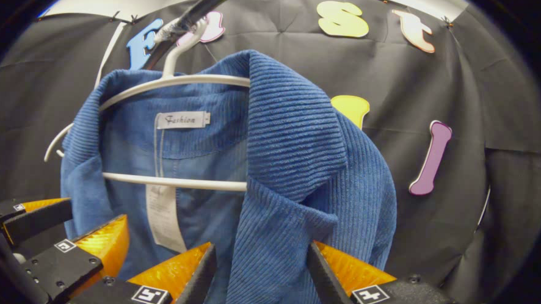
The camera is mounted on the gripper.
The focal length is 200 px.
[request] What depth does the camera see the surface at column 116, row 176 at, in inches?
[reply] 5.7 inches
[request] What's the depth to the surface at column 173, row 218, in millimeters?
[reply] 159 millimeters
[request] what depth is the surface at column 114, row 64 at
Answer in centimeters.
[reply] 64.8 centimeters
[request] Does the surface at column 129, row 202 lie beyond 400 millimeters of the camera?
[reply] no
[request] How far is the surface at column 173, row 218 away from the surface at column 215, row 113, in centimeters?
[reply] 11.6 centimeters
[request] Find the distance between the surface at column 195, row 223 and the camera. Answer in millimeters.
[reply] 161 millimeters
